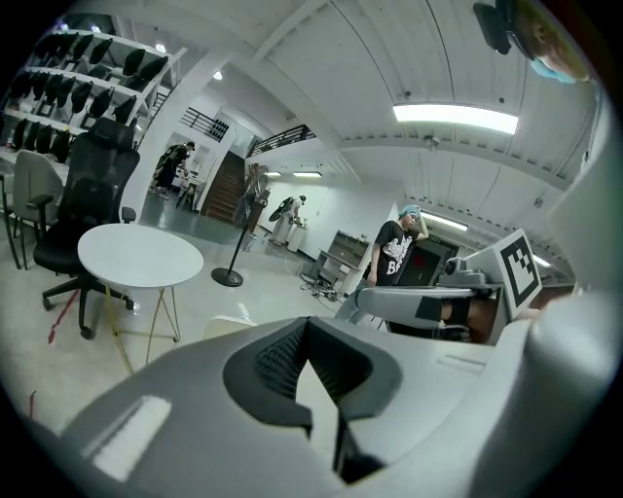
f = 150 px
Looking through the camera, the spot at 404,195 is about 10.5 ft away.
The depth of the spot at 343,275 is 9.3 ft.
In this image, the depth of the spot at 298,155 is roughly 12.0 ft.
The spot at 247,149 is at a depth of 21.7 ft.
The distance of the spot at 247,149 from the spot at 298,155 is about 16.1 ft.
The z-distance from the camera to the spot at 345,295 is 10.2 ft.
